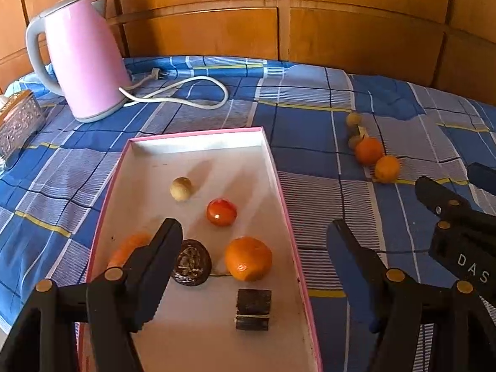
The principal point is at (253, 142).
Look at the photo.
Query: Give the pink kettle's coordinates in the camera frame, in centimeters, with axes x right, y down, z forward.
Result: -29.8, -16.5, 37.0
